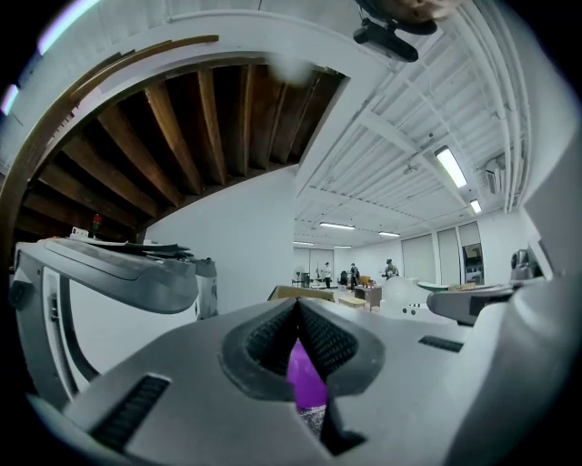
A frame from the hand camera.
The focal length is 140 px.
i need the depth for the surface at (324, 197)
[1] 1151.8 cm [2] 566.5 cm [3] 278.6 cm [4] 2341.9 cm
[3] 278.6 cm
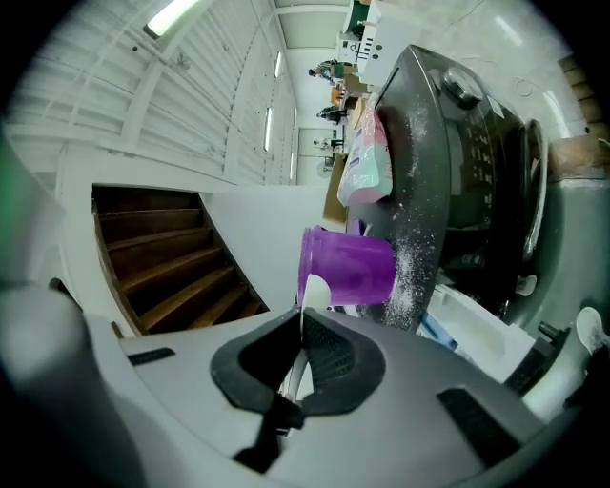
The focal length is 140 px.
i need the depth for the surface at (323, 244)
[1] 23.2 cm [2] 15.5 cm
[1] 23.2 cm
